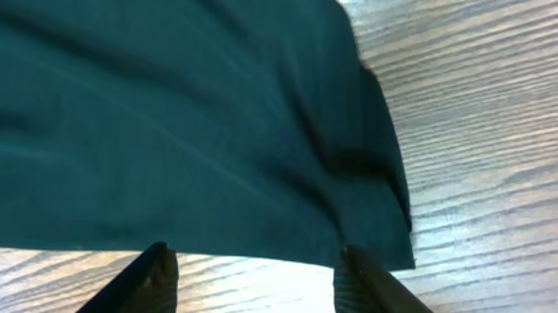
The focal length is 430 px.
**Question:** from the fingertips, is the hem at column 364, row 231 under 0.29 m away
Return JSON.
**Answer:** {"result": true}

